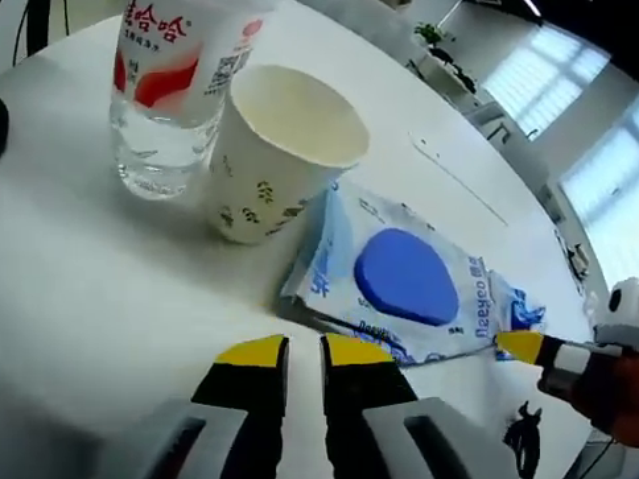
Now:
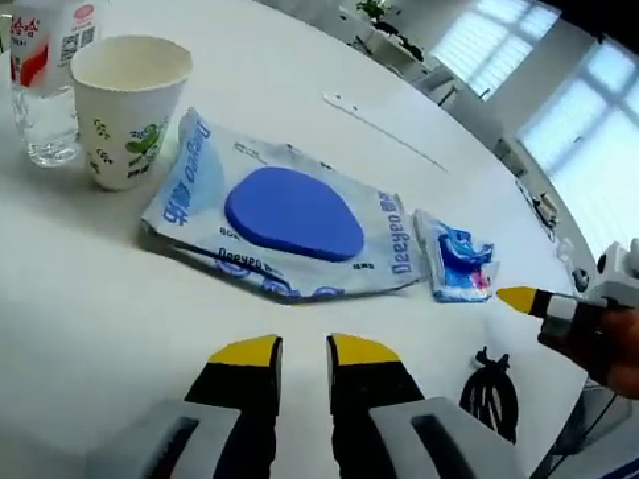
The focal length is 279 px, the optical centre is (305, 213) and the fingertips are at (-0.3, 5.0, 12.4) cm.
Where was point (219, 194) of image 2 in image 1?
[349, 257]
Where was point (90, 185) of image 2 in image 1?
[208, 233]
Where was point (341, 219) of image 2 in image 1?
[443, 284]
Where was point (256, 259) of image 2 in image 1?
[387, 330]
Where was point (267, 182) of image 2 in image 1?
[389, 246]
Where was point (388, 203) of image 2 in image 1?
[476, 268]
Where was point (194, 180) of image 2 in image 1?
[332, 243]
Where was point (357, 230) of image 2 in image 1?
[453, 295]
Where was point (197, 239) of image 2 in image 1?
[340, 312]
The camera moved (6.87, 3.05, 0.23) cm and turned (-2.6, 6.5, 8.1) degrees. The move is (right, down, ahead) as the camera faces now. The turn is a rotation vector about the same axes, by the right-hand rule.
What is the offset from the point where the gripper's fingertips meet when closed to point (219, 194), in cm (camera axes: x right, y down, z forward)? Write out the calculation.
Match in image 1: (349, 257)
Lens distortion: small
Without the rotation = (349, 257) rotated by (2.6, -6.5, -8.1) degrees = (322, 239)
Parallax in x = 322 - 219 = 103 px
Pixels from centre = 322 - 305 = 17 px
Depth = (focal length · move right - pixels from centre · move ahead) / parallax = (279 · 6.87 - 17 · 0.23) / 103 = (1916.73 - 3.91) / 103 = 1912.82 / 103 = 18.6 cm
Right of the camera ≈ -5.9 cm
Down from the camera ≈ -1.3 cm
From the fingertips = (right, down, depth) - fingertips = (-5.9, -1.3, 18.6) - (-0.3, 5.0, 12.4) = (-5.6, -6.3, 6.2) cm
Between the fingers? no
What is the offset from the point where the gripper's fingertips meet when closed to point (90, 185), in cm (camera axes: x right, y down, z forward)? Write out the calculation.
Match in image 1: (208, 233)
Lens distortion: too large to triangulate
Estimated depth ≈ 13.8 cm
Right of the camera ≈ -13.7 cm
Down from the camera ≈ -1.8 cm
From the fingertips = (right, down, depth) - fingertips = (-13.7, -1.8, 13.8) - (-0.3, 5.0, 12.4) = (-13.4, -6.8, 1.4) cm
Between the fingers? no
